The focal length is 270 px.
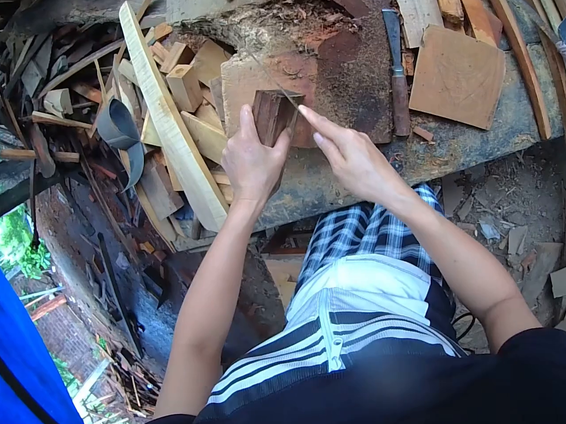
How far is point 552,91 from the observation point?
333 mm

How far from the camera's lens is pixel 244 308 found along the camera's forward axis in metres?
1.95

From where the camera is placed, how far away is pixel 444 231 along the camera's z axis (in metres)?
0.26

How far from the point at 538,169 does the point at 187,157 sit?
57.55 inches

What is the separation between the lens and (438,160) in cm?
51.6

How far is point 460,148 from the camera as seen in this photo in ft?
1.60

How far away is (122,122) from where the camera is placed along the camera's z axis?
2.083 ft

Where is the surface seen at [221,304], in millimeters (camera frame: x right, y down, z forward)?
(-78, 115, 321)

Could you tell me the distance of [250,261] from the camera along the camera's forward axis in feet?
5.50

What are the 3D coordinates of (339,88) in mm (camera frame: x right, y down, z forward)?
(94, -210, 421)

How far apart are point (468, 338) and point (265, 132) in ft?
1.70

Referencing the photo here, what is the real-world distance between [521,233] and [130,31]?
1798 mm

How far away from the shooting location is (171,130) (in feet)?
1.96

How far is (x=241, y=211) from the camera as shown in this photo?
0.35 meters

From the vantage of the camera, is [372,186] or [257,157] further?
[257,157]

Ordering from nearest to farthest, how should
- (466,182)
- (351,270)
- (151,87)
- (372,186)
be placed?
(372,186)
(351,270)
(151,87)
(466,182)

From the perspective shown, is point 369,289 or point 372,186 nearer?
point 372,186

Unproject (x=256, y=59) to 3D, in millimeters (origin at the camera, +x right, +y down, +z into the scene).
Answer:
(-50, -255, 408)

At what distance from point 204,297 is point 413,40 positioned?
21.96 inches

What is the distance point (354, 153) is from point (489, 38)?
1.390ft

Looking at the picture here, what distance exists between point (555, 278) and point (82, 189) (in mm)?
3898

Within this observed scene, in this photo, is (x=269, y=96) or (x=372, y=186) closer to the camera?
(x=372, y=186)

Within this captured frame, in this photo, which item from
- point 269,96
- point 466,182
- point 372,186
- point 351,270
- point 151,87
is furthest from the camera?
point 466,182
